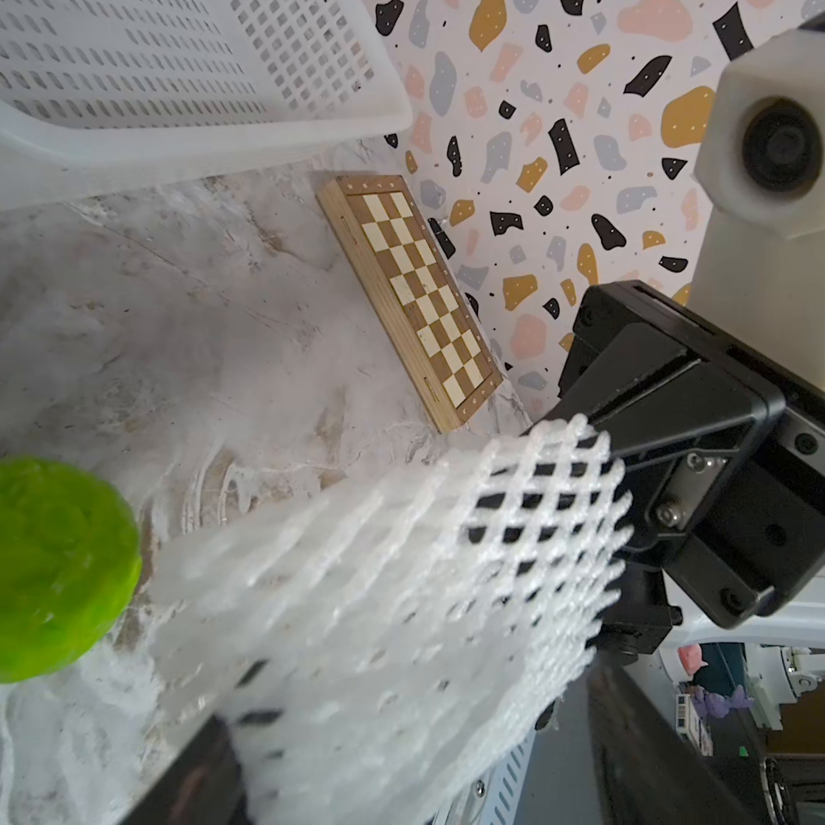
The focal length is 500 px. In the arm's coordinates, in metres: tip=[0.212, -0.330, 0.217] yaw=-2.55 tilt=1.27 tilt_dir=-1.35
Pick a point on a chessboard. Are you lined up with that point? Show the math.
Chessboard: pixel (415, 300)
Going straight down, the gripper lands at: (56, 736)
Error right in the image: about 0.153 m
Error up in the image: about 0.331 m
Image right, in the arm's axes = (cos(yaw), sin(yaw)) = (cos(-2.55), sin(-2.55)) = (-0.830, -0.558)
Image up, in the arm's axes = (-sin(yaw), cos(yaw)) = (0.558, -0.830)
Move = error right * image right + error up * image up = 0.153 * (-0.830, -0.558) + 0.331 * (0.558, -0.830) = (0.058, -0.360) m
Goal = tip + move = (0.212, -0.330) + (0.058, -0.360) = (0.270, -0.690) m
Distance to move = sqrt(0.058^2 + (-0.360)^2) = 0.365 m
Lined up (within 0.02 m)? 0.365 >= 0.02, so no
